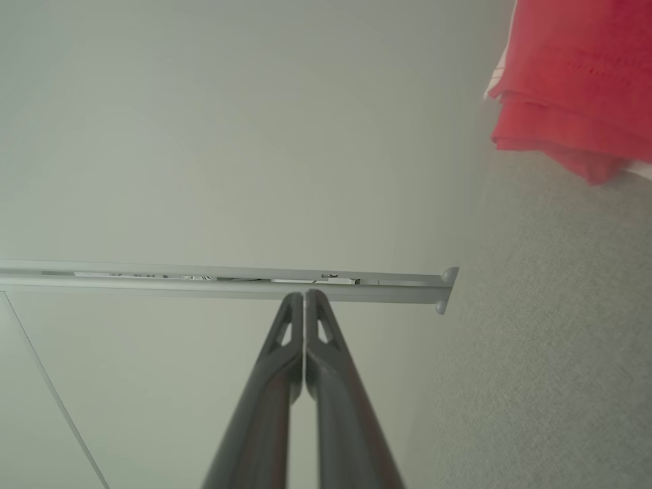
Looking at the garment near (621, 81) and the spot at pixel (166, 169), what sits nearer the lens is the garment near (621, 81).
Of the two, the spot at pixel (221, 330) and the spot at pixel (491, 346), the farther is the spot at pixel (221, 330).
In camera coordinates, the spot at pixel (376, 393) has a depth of 0.859 m.
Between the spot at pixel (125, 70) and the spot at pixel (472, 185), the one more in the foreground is the spot at pixel (125, 70).
